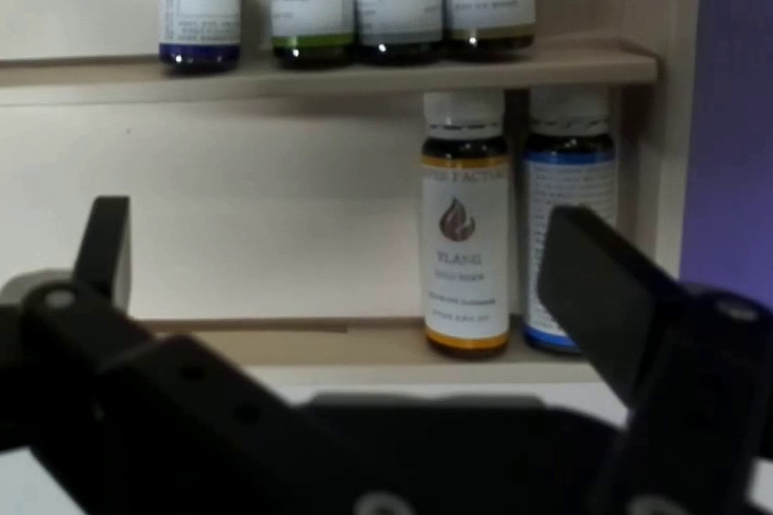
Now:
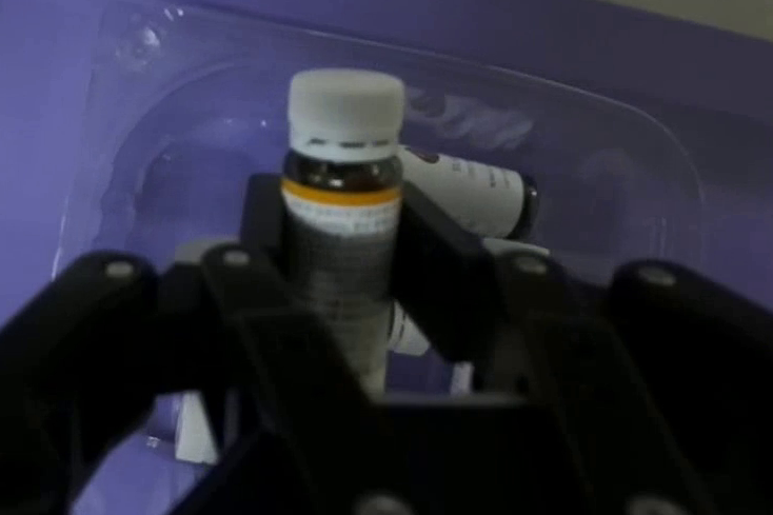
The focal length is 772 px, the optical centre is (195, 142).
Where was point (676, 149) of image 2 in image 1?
out of view
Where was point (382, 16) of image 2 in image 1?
out of view
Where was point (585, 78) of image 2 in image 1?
out of view
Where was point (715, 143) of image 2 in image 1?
out of view
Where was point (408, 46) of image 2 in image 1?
out of view
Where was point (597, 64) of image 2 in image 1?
out of view
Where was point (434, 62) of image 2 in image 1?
out of view
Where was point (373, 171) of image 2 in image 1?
out of view
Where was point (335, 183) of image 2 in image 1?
out of view
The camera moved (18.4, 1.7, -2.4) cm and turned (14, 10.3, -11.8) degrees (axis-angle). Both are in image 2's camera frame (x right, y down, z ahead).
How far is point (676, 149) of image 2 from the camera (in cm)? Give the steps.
Same point in image 1: out of view, so can't triangulate
Depth by eye ~ 28.9 cm
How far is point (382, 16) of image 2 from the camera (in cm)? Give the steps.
Same point in image 1: out of view, so can't triangulate
Depth by eye ~ 28.3 cm
